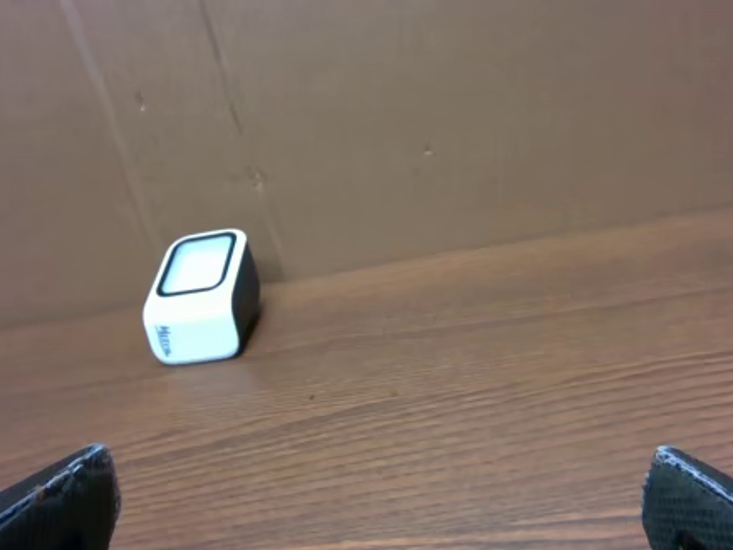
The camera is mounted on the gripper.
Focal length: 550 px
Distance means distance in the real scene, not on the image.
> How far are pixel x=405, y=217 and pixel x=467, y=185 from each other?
The real-world distance between pixel x=405, y=217 and pixel x=467, y=185 is approximately 7.7 centimetres.
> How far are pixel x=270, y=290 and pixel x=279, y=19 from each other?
The real-world distance between pixel x=270, y=290 and pixel x=279, y=19 is approximately 29.2 centimetres.
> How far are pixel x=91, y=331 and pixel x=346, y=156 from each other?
The real-world distance between pixel x=91, y=331 and pixel x=346, y=156 is approximately 36.4 centimetres.
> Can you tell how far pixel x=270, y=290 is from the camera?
From the viewpoint of this photo, pixel x=270, y=290 is 64.2 centimetres away.
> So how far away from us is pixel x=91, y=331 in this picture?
In camera coordinates, pixel x=91, y=331 has a depth of 64.6 centimetres.
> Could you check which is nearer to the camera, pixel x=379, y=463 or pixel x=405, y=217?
Measured from the camera, the closer of pixel x=379, y=463 and pixel x=405, y=217 is pixel x=379, y=463.
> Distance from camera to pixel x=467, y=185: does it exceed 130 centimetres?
no
